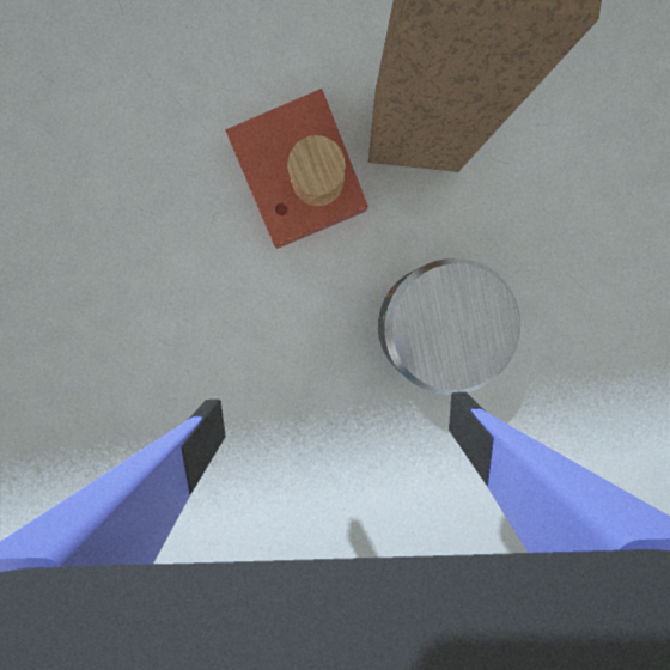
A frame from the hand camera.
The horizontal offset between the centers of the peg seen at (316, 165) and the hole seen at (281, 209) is 3 cm.
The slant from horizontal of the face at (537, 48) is 90 degrees.
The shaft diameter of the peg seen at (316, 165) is 3 cm.
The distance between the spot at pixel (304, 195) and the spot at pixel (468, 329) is 13 cm.
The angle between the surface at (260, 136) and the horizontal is 0 degrees.
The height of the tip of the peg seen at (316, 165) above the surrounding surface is 2 cm.
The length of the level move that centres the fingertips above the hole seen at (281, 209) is 12 cm.
